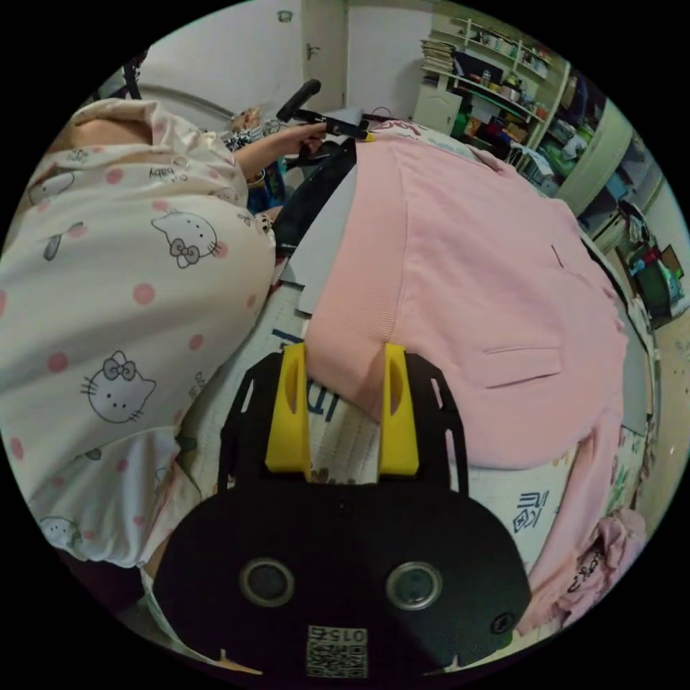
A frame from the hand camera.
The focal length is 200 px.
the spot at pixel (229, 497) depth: 43 mm
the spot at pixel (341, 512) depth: 43 mm
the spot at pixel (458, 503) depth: 43 mm
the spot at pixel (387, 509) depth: 43 mm
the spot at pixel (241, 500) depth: 43 mm
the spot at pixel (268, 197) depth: 926 mm
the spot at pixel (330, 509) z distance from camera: 43 mm
